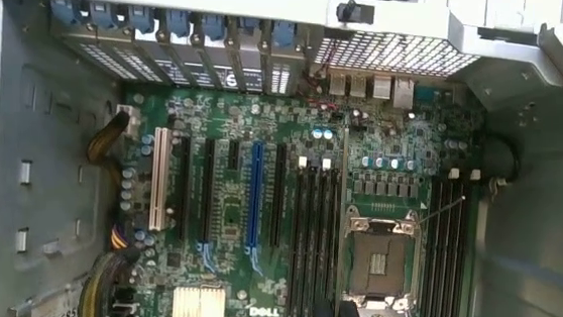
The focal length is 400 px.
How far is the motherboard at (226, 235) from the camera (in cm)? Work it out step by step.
True size ≈ 27.5 cm
Edges: (113, 235), (428, 235)
Apparent size = 428 − 113 = 315 px
Depth = focal length × true size ÷ apparent size = 400 × 27.5 ÷ 315 = 34.9 cm
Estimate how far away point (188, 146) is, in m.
0.34
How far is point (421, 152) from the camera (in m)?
0.36
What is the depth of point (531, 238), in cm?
30.0
